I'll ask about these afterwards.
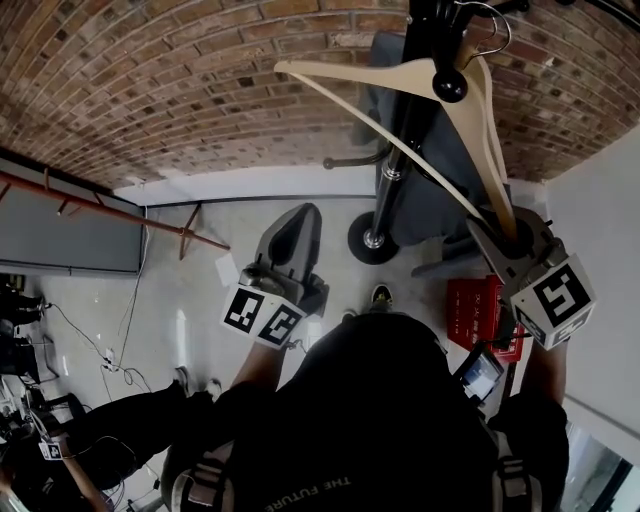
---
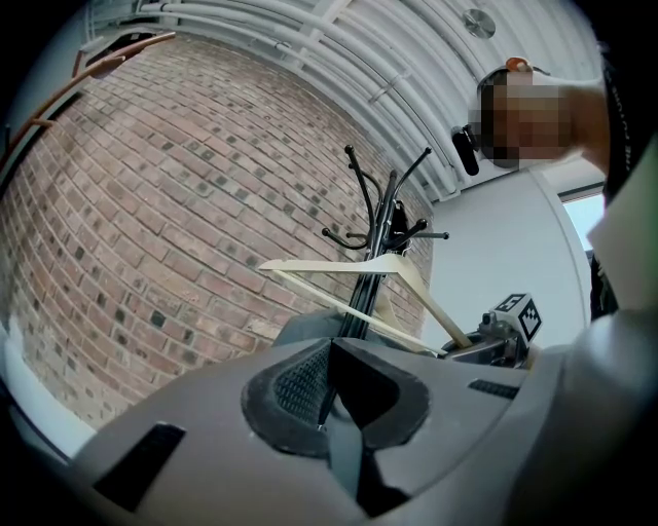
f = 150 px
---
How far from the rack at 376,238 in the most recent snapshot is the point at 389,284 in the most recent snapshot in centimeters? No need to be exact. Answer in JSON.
{"result_cm": 54}
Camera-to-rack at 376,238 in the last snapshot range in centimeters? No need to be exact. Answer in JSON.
{"result_cm": 36}
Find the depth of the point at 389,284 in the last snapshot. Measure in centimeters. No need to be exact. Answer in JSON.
{"result_cm": 82}
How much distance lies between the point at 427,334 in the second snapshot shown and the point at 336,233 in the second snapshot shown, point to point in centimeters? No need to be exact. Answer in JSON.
{"result_cm": 98}
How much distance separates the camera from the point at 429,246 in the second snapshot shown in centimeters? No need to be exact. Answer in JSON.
{"result_cm": 122}
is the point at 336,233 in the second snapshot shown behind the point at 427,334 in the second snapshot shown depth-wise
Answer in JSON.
{"result": false}
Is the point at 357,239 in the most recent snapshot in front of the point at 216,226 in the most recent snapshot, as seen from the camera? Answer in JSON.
{"result": false}
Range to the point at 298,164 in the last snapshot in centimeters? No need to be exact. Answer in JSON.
{"result_cm": 61}
